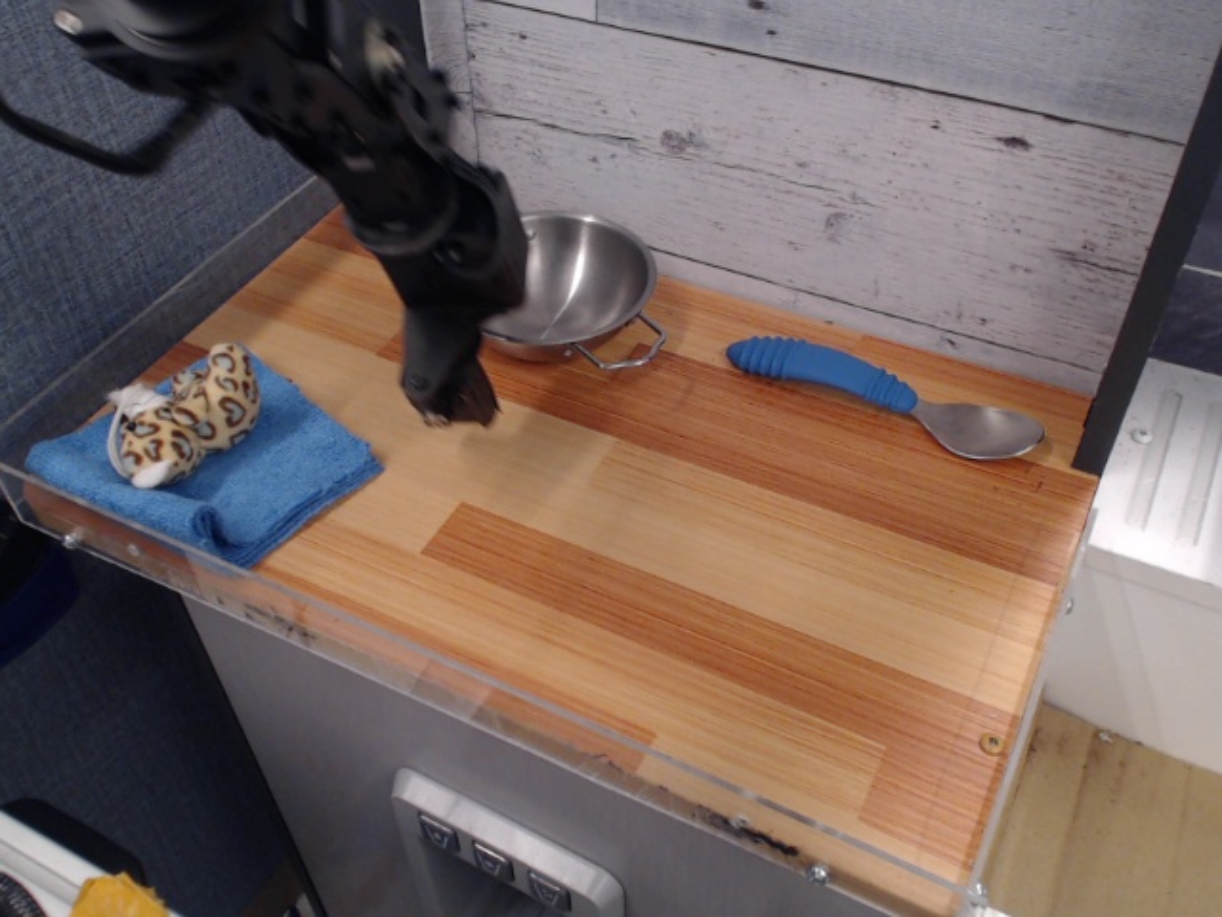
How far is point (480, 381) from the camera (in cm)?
44.3
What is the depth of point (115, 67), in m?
0.282
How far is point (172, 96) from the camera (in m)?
0.304
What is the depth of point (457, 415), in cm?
47.5
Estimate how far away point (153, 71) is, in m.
0.284
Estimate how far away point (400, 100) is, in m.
0.330
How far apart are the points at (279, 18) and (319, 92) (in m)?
0.043
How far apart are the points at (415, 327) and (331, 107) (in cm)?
12.0
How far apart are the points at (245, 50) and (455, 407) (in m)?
0.201
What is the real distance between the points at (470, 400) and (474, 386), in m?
0.006
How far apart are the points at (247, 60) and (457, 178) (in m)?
0.123
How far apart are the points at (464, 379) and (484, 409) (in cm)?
2.4
